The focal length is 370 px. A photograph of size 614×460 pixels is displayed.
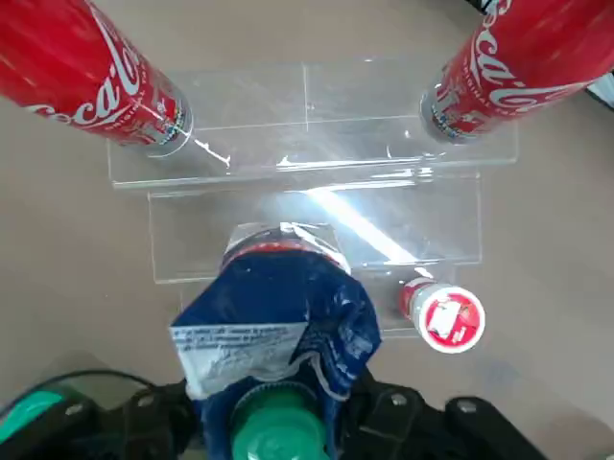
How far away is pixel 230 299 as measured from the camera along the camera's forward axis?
0.323 feet

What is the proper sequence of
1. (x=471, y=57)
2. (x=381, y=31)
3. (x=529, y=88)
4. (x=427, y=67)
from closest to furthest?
(x=529, y=88) → (x=471, y=57) → (x=427, y=67) → (x=381, y=31)

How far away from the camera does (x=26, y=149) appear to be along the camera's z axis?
405 millimetres

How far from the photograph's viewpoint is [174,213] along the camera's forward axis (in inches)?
16.11

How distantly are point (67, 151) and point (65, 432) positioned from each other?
40.6 cm

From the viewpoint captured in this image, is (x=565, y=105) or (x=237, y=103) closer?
(x=237, y=103)

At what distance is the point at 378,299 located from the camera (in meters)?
0.414

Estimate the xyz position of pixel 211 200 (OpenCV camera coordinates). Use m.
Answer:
(-0.108, -0.037, 0.409)

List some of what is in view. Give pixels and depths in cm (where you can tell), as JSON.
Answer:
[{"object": "milk carton", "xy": [278, 331], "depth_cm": 9.7}, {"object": "clear display stand", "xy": [318, 215]}]

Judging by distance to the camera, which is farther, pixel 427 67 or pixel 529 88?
pixel 427 67

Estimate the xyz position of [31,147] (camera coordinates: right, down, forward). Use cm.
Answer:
(-30.7, -9.6, 40.5)

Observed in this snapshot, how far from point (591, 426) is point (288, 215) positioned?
0.423m

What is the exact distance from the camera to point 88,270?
413 mm

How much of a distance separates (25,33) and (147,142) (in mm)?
99

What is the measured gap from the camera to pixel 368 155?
0.263 m

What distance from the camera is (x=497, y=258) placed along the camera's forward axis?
41.3 cm

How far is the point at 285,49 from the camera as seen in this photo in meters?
0.401

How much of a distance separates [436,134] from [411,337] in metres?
0.251
